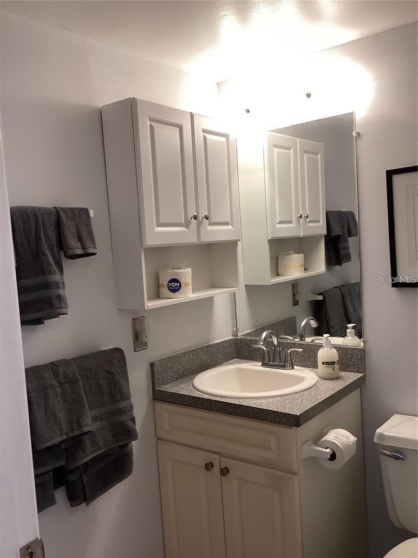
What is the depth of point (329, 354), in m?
1.911
